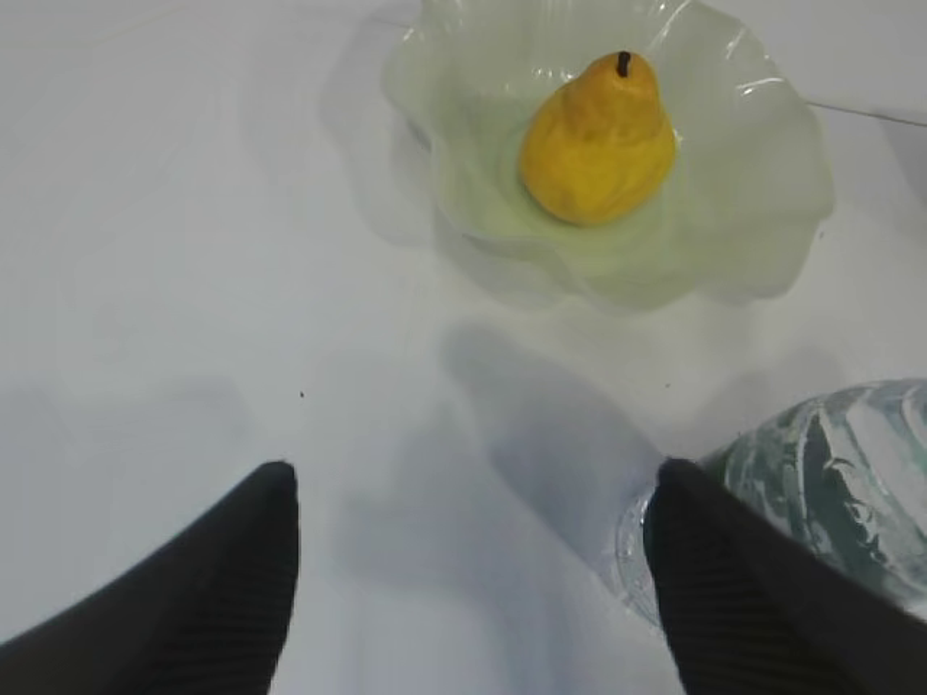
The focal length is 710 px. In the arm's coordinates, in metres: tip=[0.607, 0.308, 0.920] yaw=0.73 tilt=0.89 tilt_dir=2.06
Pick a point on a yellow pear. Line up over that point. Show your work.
Yellow pear: at (600, 141)
Spot straight below the gripper: (343, 612)
Error right in the picture ≈ 0.087 m
Error up in the picture ≈ 0.190 m
Picture right, in the arm's axes = (cos(yaw), sin(yaw)) = (cos(0.73), sin(0.73)) = (0.745, 0.667)
Picture up, in the arm's axes = (-sin(yaw), cos(yaw)) = (-0.667, 0.745)
Move = error right × picture right + error up × picture up = 0.087 × (0.745, 0.667) + 0.190 × (-0.667, 0.745) = (-0.062, 0.200) m
New position = tip + move = (0.607, 0.308) + (-0.062, 0.200) = (0.545, 0.508) m
Distance to move = √((-0.062)² + 0.200²) = 0.209 m
Lined up already (within 0.02 m)? 0.209 ≥ 0.02, so no
